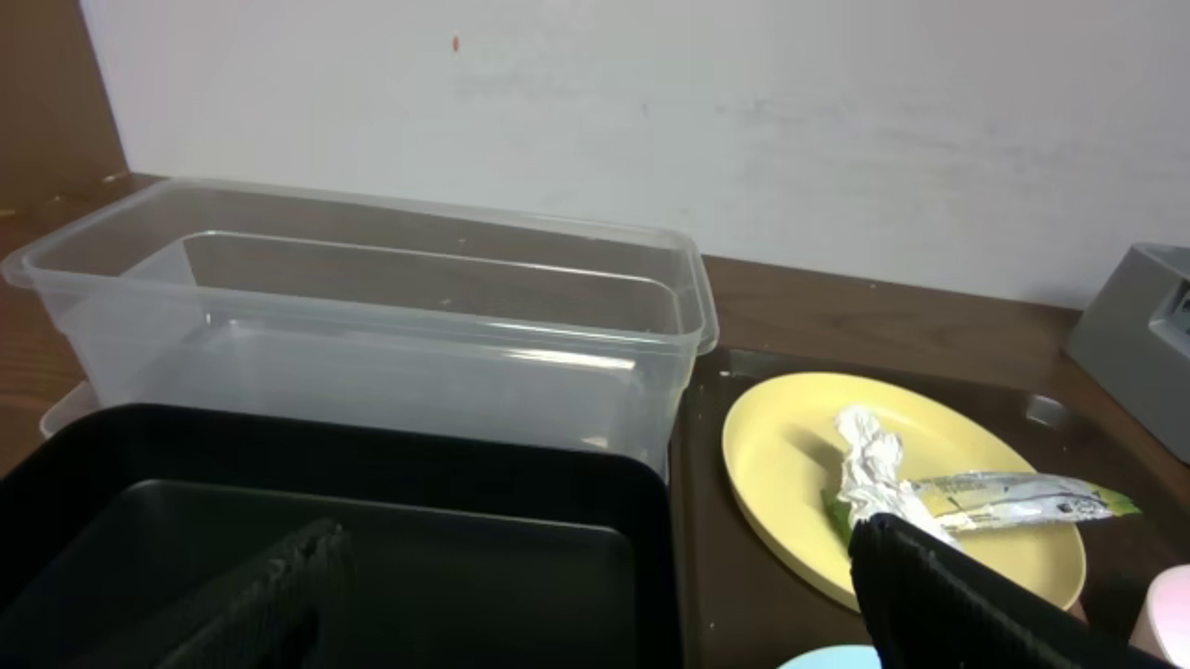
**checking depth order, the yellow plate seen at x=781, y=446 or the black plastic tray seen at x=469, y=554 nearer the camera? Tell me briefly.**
The black plastic tray.

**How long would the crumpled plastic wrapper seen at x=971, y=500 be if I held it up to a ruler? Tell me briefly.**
Around 89 mm, longest side.

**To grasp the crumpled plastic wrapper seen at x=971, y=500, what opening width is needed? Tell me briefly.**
Close to 26 mm.

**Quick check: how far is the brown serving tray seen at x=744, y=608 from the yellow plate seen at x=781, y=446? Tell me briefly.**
118 mm or so.

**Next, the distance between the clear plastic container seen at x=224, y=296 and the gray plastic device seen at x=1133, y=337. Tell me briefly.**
Straight line: 608 mm.

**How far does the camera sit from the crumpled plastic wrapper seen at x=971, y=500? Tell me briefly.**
Roughly 295 mm from the viewpoint.

